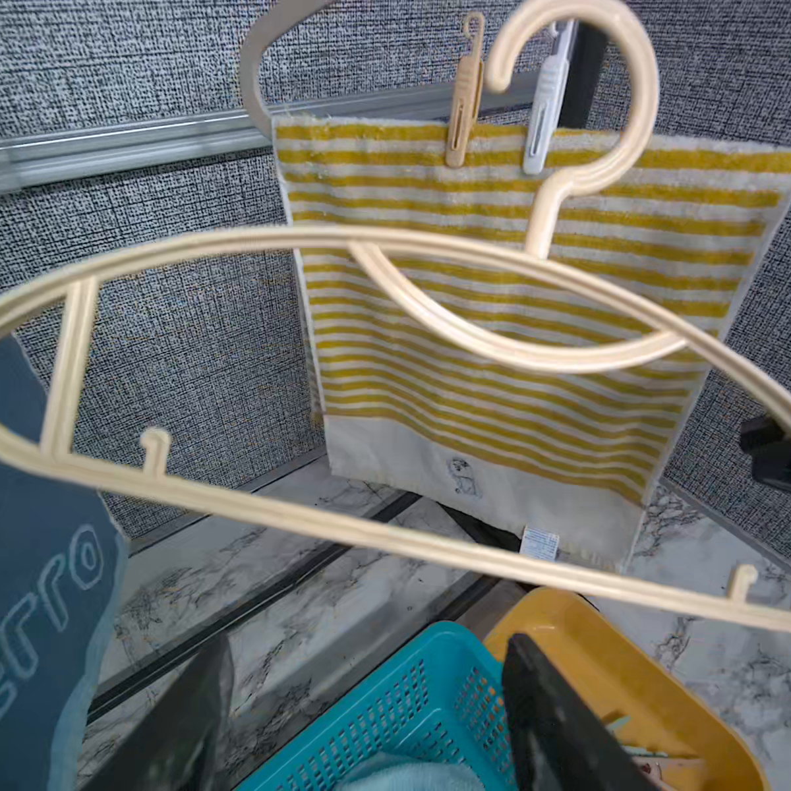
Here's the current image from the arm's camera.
### Please report the up or down distance, in the wrist camera image, between the gripper's pointing line and the pale beige clothespin at pixel (467, 94). Roughly is fine.
The vertical component of the pale beige clothespin at pixel (467, 94)'s offset from the gripper axis, in the wrist image, is 125 millimetres up.

### Robot, how far forward along the approach axis is the pale beige clothespin at pixel (467, 94) from your fingertips? Roughly is fine.
The remaining forward travel before the fingers are even with the pale beige clothespin at pixel (467, 94) is 269 millimetres.

### Is the pale beige clothespin at pixel (467, 94) located on the left relative to the gripper in this image?
No

